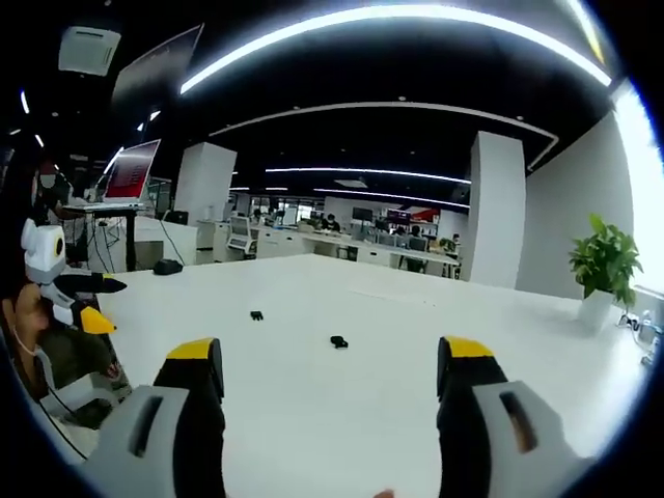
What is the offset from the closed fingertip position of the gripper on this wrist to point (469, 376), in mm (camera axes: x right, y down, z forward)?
(39, -9, -70)

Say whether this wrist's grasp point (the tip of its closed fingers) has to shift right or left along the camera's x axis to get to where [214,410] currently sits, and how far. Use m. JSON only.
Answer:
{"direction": "left", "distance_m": 0.061}

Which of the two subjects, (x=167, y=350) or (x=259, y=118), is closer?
(x=167, y=350)

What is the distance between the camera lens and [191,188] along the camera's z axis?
406.5cm

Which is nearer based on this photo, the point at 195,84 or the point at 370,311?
the point at 370,311

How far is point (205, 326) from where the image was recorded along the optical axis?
297 millimetres

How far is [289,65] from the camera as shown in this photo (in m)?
1.963

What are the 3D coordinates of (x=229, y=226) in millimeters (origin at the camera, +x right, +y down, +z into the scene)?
(-1774, -376, 3517)

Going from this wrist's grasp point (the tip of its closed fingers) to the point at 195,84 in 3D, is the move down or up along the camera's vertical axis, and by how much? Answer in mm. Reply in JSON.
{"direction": "up", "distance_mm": 2321}

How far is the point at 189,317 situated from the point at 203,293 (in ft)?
0.440

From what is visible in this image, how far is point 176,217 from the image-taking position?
3.940 metres

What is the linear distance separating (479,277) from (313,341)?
282.1 cm

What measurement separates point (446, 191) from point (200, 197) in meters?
5.721

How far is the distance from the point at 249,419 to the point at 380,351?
0.733 ft

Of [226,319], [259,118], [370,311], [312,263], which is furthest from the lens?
[259,118]

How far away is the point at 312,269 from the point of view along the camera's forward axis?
0.899 meters

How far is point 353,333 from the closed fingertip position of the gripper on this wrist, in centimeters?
25.7

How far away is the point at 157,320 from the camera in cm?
26.3

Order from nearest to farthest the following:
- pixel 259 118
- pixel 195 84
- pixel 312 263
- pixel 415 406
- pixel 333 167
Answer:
pixel 415 406 → pixel 312 263 → pixel 195 84 → pixel 259 118 → pixel 333 167

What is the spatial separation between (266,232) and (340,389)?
10.855 feet

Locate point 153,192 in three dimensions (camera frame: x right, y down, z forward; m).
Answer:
(-4.403, -1.376, 3.929)

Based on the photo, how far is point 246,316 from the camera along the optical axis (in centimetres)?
36.4

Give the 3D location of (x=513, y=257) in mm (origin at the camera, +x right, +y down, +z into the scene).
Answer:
(2429, 129, 2178)

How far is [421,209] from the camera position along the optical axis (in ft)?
16.262

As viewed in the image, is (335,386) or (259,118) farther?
(259,118)

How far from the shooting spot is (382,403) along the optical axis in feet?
0.655

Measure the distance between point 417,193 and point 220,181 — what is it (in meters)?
4.750
